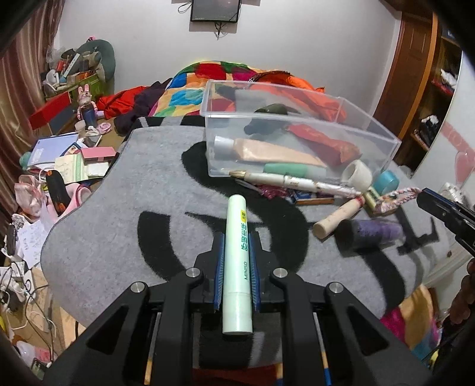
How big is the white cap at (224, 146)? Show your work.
Actual size ≈ 1.8 cm
Opposite edges: (214, 145), (233, 147)
Size in the image = √((233 - 214)² + (147 - 145)²) = 19 px
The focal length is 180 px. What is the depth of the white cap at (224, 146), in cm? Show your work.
Depth = focal length · actual size / size in the image = 180 · 1.8 / 19 = 17.1 cm
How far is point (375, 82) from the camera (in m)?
1.514
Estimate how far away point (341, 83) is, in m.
1.592
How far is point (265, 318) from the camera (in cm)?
9.5
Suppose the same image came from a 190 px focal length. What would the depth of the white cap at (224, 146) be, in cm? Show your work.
Depth = focal length · actual size / size in the image = 190 · 1.8 / 19 = 18.0 cm
